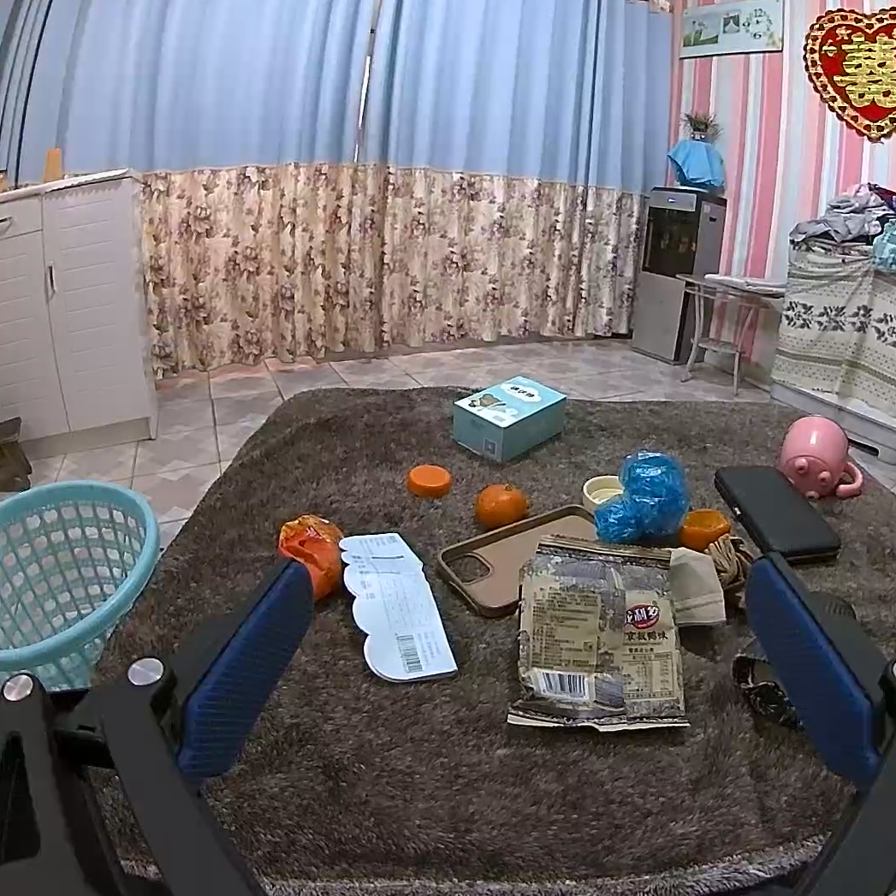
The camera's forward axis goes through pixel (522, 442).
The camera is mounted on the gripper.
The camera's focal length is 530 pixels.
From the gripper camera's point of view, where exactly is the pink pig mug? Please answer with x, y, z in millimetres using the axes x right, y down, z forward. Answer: [310, 43, 498]
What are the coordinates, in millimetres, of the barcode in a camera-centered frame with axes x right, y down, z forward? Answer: [-69, 142, 286]
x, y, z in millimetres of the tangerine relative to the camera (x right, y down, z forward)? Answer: [-18, 73, 431]
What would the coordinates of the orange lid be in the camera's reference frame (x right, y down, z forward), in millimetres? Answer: [-86, 60, 474]
